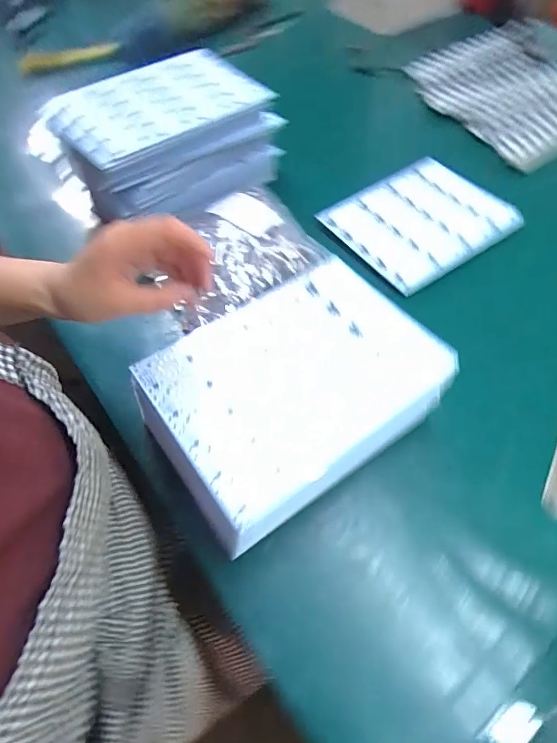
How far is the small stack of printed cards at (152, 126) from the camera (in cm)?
61.3
